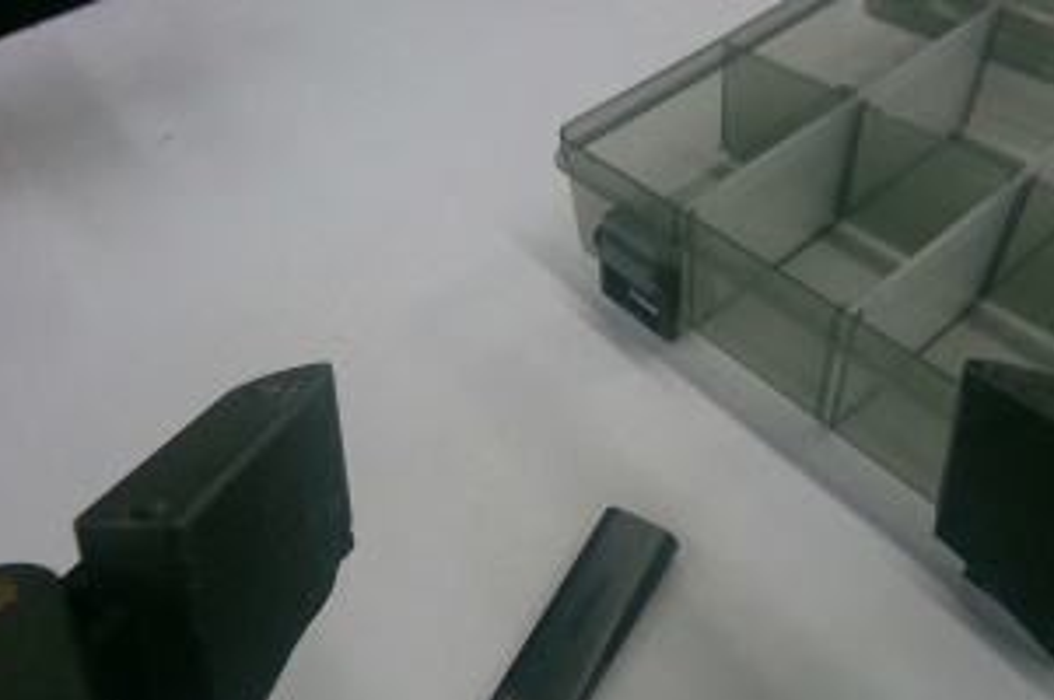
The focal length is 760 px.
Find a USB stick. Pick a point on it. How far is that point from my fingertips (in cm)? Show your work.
Where the fingertips would meet: pixel (650, 464), depth ≈ 11.2 cm
USB stick: pixel (572, 645), depth ≈ 15.3 cm
Ahead = object depth − fingertip depth = 15.3 − 11.2 = 4.1 cm
Right of the fingertips ≈ -1.2 cm
Down from the fingertips ≈ 3.9 cm
Total distance = √(ahead² + right² + down²) = √(4.1² + (-1.2)² + 3.9²) = 5.8 cm
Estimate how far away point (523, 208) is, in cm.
25.1
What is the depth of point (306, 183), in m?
0.272
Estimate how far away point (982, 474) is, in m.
0.093
